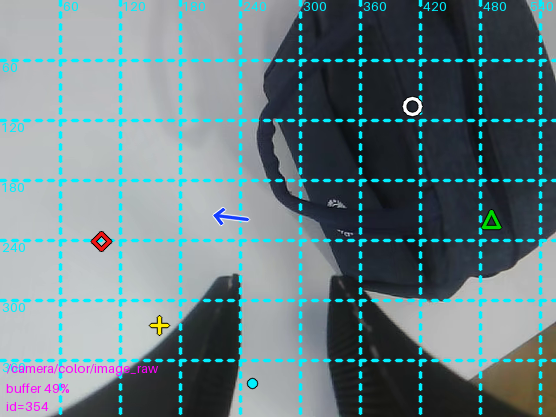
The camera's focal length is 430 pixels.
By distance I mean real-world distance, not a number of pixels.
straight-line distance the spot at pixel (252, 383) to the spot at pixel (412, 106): 29.2 cm
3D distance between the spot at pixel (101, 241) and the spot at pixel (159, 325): 8.9 cm
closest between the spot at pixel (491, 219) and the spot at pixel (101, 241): the spot at pixel (491, 219)
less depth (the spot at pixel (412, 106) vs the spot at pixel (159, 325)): the spot at pixel (412, 106)
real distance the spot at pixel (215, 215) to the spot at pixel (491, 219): 24.5 cm
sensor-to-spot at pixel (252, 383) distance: 38.2 cm
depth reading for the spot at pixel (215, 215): 39.5 cm
